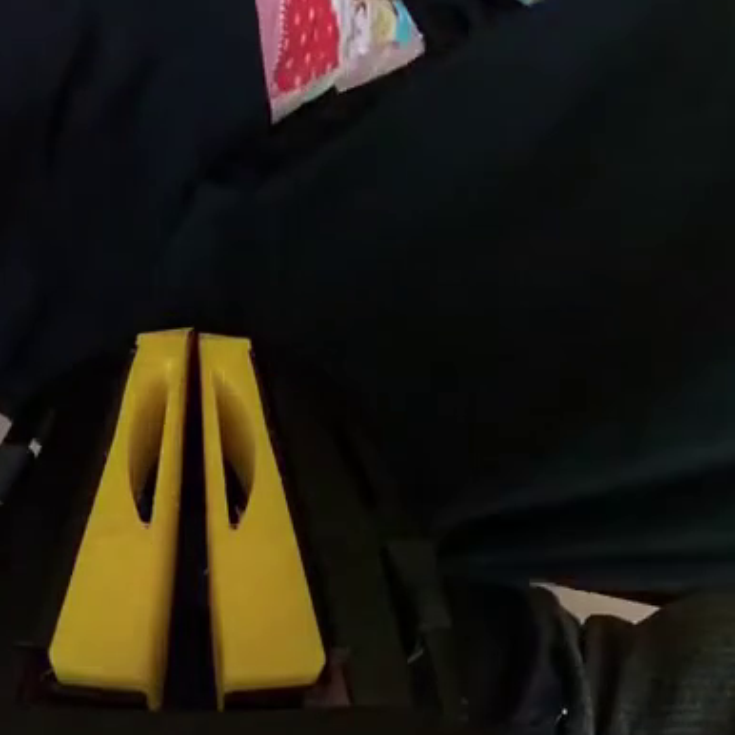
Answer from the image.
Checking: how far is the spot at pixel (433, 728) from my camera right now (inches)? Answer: 2.2 in, roughly.
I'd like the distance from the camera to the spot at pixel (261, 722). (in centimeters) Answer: The camera is 5.0 cm from the spot at pixel (261, 722).
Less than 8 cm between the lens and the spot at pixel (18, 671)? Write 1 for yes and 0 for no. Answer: 1
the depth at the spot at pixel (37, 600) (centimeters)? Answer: 5.8 cm or so.
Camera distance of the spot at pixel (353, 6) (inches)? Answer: Roughly 16.9 in.
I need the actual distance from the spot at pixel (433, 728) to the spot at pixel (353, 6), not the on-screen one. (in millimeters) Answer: The distance is about 521 mm.
